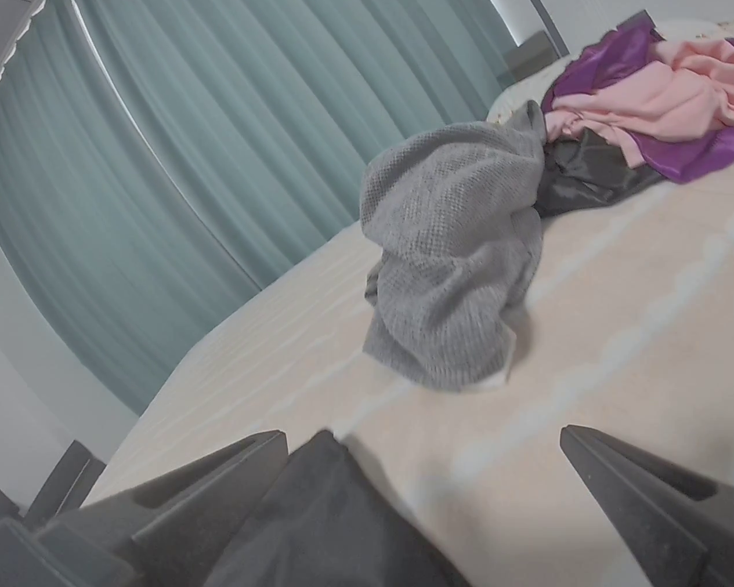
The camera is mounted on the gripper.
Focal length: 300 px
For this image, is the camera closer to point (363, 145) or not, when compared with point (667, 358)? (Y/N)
N
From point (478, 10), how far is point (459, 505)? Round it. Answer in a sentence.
It comes to 174 cm.
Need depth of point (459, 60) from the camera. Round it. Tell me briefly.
112 cm, roughly.
